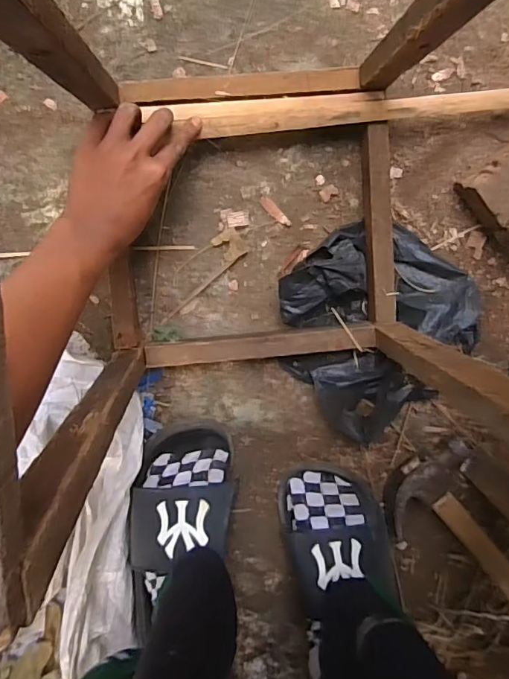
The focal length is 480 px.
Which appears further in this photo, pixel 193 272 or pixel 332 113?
pixel 193 272

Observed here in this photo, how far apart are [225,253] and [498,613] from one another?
55.8 cm

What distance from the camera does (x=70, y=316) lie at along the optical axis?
36.0 centimetres

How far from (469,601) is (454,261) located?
1.394 ft

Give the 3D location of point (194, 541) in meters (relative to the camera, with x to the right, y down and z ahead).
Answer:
(-0.063, 0.196, 0.529)

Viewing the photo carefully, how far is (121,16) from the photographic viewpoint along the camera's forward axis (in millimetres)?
449

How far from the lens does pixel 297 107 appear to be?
0.446 meters

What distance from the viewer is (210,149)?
1.590ft

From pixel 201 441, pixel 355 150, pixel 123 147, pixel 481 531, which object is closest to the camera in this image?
pixel 123 147

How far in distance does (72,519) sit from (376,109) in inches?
17.01

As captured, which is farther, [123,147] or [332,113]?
[332,113]

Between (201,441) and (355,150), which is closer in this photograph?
(355,150)

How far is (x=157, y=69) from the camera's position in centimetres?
46.1

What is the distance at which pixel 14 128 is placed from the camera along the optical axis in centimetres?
47.4

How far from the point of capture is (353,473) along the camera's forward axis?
23.56 inches

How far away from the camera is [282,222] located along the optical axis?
506 mm

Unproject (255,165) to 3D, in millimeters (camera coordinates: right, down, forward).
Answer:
(0, -195, 494)

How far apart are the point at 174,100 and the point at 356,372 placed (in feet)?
1.134

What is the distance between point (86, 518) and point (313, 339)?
303 mm

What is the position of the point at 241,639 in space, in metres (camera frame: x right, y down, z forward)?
(-0.018, 0.351, 0.652)

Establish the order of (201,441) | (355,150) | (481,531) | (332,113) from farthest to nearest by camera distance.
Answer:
(481,531) → (201,441) → (355,150) → (332,113)

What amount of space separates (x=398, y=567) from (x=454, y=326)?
322 millimetres

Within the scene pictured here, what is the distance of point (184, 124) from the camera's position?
0.436 meters
